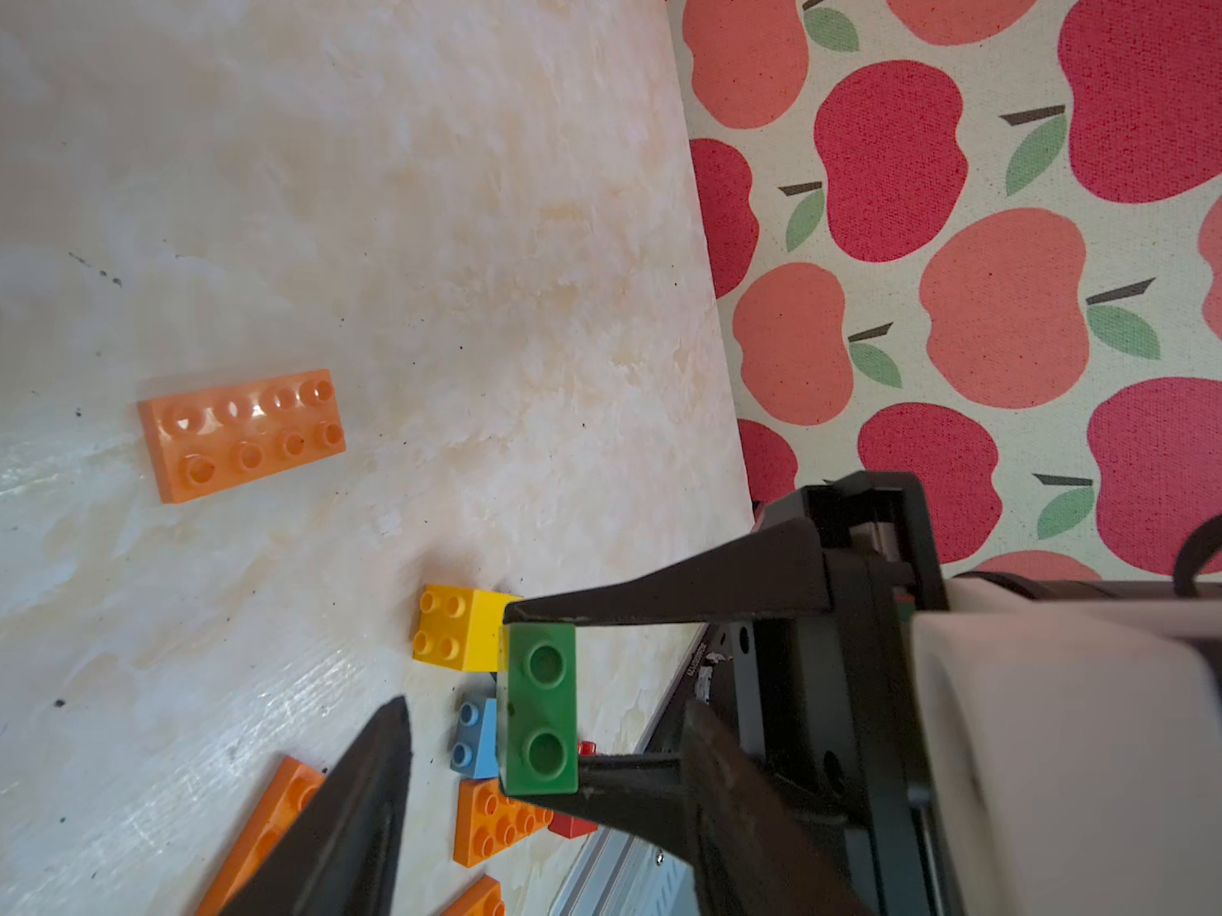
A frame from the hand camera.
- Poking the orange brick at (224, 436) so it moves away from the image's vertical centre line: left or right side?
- right
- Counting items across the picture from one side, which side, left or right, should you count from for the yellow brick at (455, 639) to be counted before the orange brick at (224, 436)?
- right
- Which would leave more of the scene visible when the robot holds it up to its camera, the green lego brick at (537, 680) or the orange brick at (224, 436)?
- the green lego brick
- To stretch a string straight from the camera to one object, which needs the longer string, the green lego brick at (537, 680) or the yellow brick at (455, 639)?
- the yellow brick
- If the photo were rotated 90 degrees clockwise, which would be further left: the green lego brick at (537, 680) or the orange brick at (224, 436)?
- the green lego brick
